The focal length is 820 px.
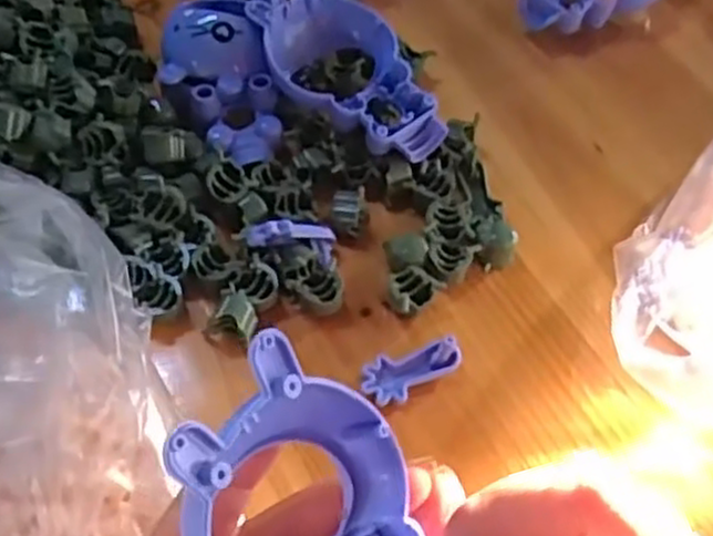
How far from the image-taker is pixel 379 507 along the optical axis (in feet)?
0.660

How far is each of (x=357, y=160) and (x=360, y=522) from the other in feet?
0.656

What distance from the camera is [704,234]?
35.3cm

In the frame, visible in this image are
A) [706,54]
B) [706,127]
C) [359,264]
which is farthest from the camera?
[706,54]

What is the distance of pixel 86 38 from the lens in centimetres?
39.0

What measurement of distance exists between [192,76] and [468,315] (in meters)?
0.168

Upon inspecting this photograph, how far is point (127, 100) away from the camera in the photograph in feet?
1.188

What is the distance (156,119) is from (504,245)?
0.165 meters

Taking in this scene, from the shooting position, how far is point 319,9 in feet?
1.268

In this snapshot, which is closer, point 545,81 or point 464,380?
point 464,380

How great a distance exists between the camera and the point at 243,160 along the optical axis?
36.3cm

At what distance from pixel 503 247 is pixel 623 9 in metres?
0.186

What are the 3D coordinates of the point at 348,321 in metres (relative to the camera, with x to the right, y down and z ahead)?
(-0.003, 0.022, 0.331)

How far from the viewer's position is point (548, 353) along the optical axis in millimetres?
328

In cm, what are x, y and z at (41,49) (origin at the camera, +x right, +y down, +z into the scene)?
(-14.2, -9.8, 36.4)

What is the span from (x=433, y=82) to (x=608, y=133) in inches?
3.51

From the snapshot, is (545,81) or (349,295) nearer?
(349,295)

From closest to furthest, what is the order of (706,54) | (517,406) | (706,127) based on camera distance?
(517,406)
(706,127)
(706,54)

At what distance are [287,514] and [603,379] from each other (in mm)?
160

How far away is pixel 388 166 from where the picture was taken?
1.174 ft

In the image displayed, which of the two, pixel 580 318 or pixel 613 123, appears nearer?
pixel 580 318

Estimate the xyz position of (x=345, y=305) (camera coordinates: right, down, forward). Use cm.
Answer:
(-0.4, 1.5, 33.4)

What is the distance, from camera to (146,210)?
0.331m
